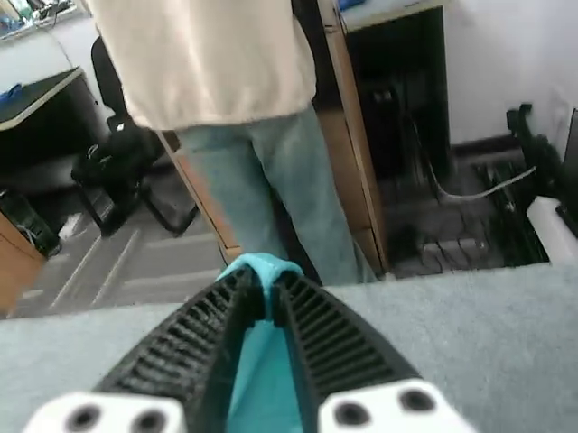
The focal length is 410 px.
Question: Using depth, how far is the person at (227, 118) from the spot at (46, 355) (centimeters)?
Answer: approximately 44.8 cm

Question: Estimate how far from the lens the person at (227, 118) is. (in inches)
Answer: approximately 28.3 in

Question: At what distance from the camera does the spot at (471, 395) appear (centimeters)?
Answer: approximately 34.3 cm

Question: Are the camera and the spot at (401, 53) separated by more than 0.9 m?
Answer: yep

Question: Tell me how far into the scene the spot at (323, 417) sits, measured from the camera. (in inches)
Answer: approximately 2.8 in

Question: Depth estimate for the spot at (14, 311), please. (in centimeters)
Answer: approximately 178.8 cm

